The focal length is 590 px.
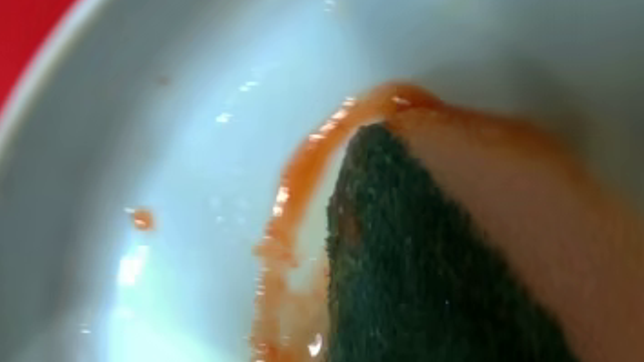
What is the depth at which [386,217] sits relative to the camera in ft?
0.239

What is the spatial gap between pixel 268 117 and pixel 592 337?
0.057 metres

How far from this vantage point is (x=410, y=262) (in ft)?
0.240

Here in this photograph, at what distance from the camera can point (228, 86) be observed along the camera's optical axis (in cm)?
8.6

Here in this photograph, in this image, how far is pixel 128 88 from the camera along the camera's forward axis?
0.277 ft

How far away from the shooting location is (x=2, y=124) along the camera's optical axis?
8.4cm

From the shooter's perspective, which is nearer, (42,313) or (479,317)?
(479,317)

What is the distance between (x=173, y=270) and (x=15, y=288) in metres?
0.023

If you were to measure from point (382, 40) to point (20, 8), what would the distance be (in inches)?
1.90

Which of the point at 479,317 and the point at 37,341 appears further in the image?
the point at 37,341

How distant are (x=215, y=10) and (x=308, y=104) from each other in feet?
0.059

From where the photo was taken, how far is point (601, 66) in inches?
3.36

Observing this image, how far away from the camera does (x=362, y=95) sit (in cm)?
8.6

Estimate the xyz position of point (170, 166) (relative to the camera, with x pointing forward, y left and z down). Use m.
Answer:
(0.090, 0.022, -0.002)

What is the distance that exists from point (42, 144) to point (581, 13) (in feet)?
0.257

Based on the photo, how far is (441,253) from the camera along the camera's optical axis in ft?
0.242

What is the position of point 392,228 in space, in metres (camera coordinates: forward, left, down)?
(0.073, -0.009, 0.006)

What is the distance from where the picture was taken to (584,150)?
9.0cm

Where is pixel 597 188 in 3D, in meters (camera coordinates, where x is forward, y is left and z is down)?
(0.091, -0.044, 0.001)
